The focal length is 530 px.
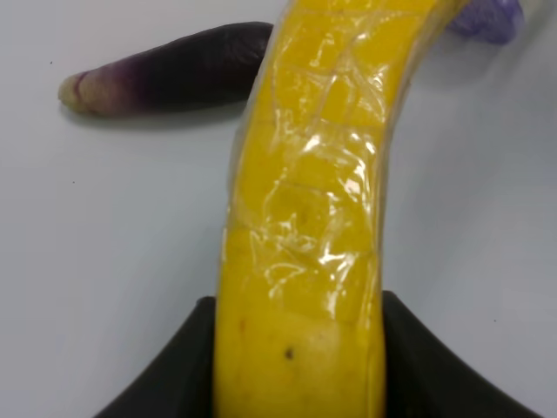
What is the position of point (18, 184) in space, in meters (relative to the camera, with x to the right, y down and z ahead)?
(-0.172, -0.017, 0.352)

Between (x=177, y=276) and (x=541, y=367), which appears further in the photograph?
(x=177, y=276)

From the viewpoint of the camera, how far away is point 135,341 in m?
0.33

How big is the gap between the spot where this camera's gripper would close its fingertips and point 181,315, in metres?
0.22

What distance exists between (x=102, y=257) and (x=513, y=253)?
24.5 centimetres

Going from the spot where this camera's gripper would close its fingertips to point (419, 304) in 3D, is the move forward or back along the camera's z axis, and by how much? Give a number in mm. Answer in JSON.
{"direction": "forward", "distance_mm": 181}

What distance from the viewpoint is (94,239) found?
0.34 metres

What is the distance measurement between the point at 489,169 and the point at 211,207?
0.17 metres

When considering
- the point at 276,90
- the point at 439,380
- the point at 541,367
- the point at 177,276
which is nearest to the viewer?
the point at 439,380

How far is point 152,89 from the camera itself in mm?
308

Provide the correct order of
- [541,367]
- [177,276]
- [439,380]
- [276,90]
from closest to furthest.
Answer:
1. [439,380]
2. [276,90]
3. [541,367]
4. [177,276]

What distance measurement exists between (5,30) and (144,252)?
0.18 m

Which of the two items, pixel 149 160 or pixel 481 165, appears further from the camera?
pixel 149 160

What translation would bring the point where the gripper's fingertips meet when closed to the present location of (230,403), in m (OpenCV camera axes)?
(-0.012, 0.004, -0.031)

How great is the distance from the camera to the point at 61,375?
0.33 metres

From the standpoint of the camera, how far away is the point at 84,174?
345mm

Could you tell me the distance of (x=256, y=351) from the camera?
88 mm

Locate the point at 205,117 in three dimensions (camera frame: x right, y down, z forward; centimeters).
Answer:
(-4.8, -5.8, 33.5)

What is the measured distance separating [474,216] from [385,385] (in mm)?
226

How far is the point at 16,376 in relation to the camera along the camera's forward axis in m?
0.34

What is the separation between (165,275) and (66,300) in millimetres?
67

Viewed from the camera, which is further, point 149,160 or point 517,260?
point 149,160

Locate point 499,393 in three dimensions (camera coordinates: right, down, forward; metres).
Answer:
(0.032, 0.027, 0.079)

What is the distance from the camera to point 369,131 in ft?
0.33

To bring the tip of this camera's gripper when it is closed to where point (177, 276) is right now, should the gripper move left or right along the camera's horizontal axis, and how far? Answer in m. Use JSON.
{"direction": "left", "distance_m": 0.068}

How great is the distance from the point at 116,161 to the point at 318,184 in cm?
27.2

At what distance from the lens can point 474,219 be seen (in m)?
0.30
